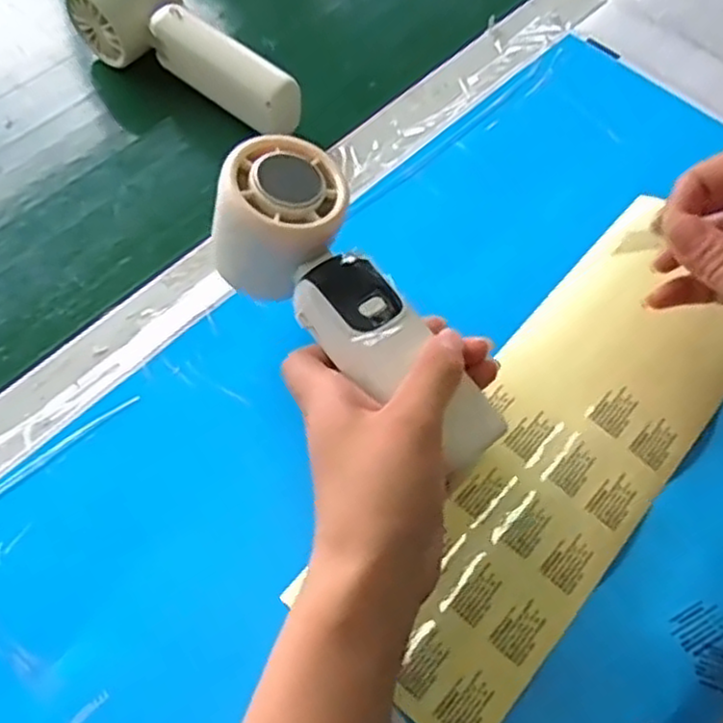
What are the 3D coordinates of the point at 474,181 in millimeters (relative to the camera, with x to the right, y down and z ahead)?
(66, -106, 431)

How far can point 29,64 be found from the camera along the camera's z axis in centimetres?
48.8

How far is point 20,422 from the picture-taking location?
1.147 ft

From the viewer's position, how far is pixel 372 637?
0.820 feet

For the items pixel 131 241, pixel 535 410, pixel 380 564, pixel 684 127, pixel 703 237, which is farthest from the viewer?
pixel 684 127

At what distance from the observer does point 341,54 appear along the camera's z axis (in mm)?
1134

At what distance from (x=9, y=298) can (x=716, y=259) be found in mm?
350

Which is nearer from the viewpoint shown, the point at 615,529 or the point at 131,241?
the point at 615,529

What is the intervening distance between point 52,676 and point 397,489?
16.4cm

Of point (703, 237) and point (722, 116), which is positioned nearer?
point (703, 237)

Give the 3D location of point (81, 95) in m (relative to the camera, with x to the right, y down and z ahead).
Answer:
(-0.184, -0.174, 0.472)

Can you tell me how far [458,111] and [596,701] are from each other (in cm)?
34.0

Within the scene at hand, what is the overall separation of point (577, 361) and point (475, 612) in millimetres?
129

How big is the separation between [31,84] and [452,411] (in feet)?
1.215

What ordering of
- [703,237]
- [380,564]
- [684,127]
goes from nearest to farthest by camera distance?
[380,564], [703,237], [684,127]

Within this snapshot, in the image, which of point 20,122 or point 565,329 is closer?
point 565,329

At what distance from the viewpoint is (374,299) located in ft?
1.016

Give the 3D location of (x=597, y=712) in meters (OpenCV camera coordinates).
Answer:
(0.095, 0.142, 0.293)

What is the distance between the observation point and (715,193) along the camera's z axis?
311 millimetres

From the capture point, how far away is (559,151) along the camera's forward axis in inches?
17.38

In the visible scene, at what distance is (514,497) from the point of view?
1.082 feet

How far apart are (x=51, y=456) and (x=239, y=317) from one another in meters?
0.112

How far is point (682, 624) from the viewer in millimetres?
312
